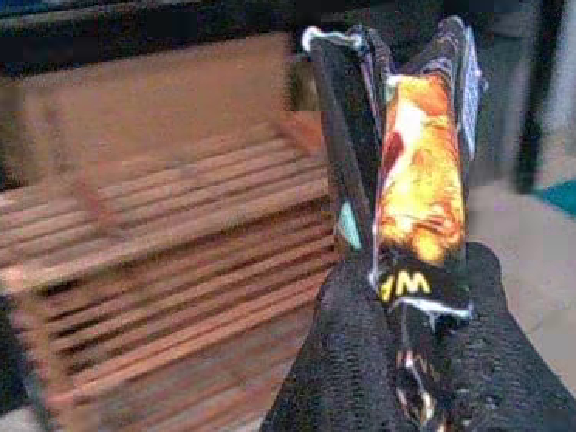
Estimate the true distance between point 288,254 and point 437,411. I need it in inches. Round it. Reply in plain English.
Looks like 39 in.
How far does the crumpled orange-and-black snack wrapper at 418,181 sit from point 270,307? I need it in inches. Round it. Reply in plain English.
Around 35 in, point to point.
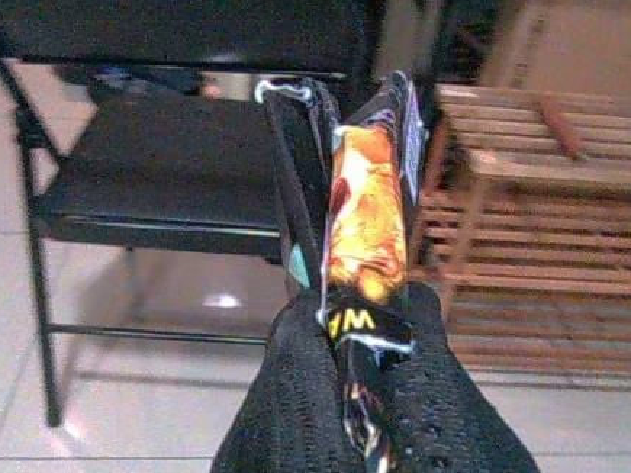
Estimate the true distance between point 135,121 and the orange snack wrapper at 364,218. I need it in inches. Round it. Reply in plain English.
Looks like 35 in.
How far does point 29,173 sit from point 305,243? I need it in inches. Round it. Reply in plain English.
Around 29 in, point to point.
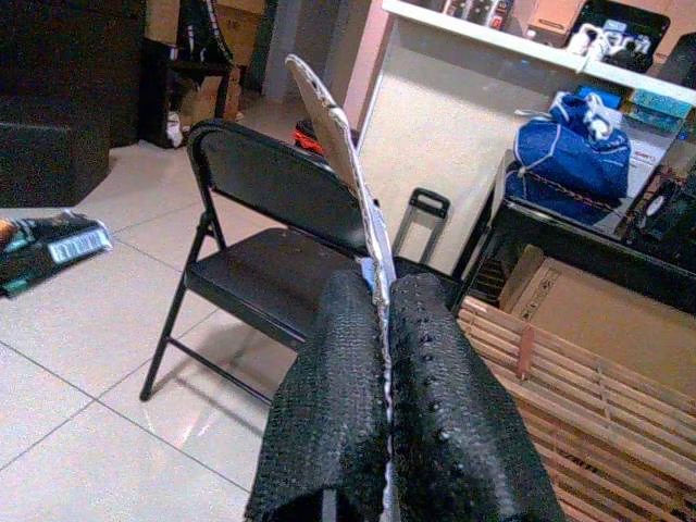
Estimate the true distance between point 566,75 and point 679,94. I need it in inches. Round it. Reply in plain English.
Looks like 13 in.
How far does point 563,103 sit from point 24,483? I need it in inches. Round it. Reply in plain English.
Around 59 in, point to point.
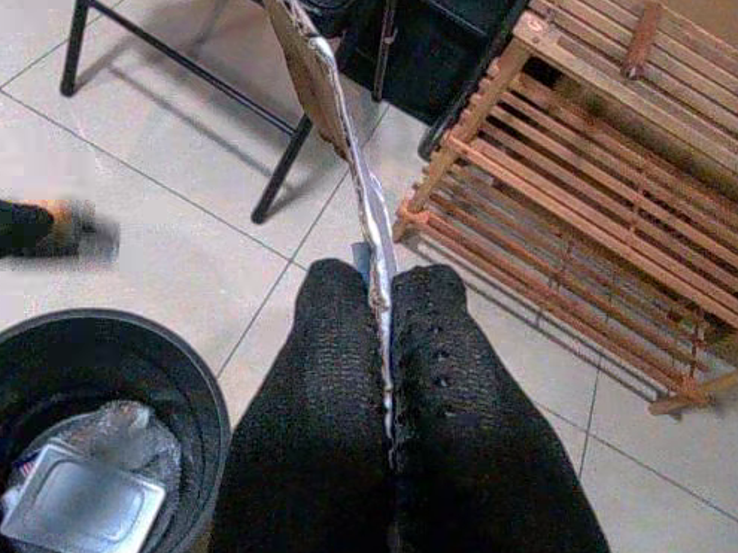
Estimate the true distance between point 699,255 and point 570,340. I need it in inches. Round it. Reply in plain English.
Looks like 10 in.
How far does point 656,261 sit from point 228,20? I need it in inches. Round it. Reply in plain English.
Around 34 in, point to point.
